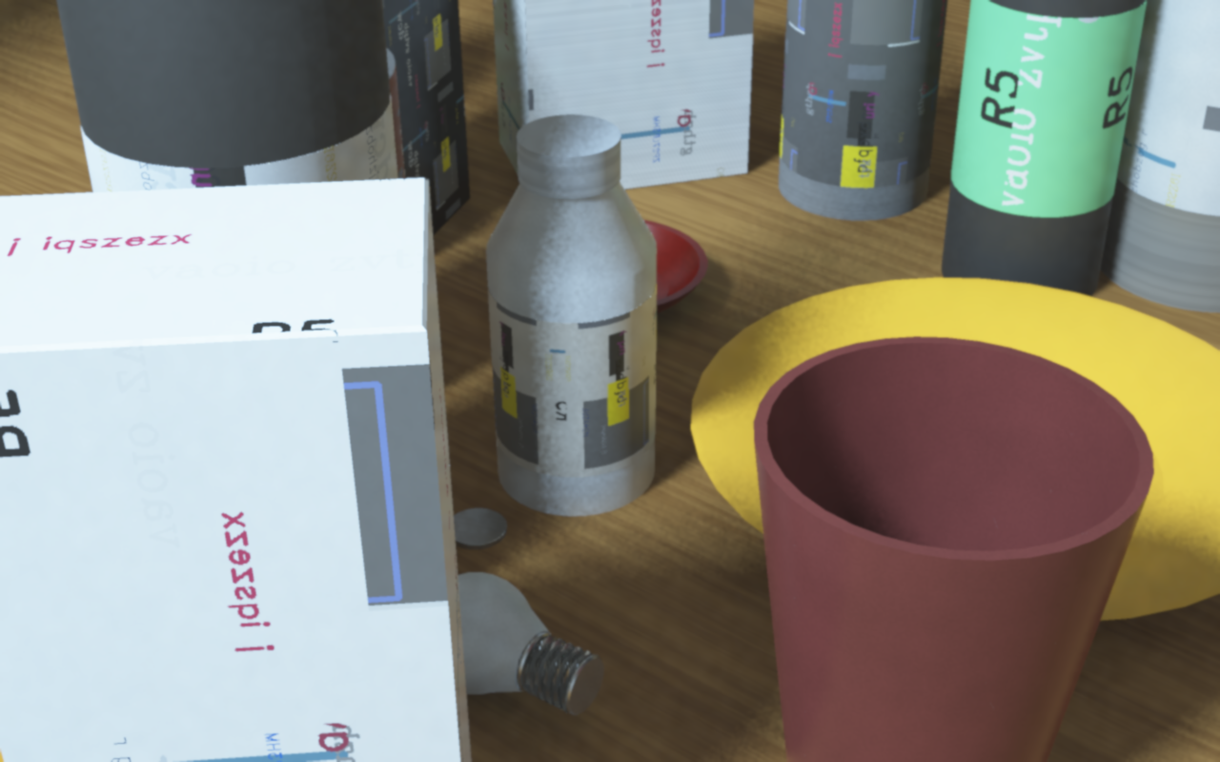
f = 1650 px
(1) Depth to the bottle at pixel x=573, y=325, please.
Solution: 47.8 centimeters.
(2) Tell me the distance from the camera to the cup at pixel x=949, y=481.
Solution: 41.3 centimeters.
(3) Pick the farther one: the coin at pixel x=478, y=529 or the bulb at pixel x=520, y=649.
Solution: The coin.
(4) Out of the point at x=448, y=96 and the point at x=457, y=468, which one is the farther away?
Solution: The point at x=448, y=96.
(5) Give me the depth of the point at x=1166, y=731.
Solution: 43.4 centimeters.
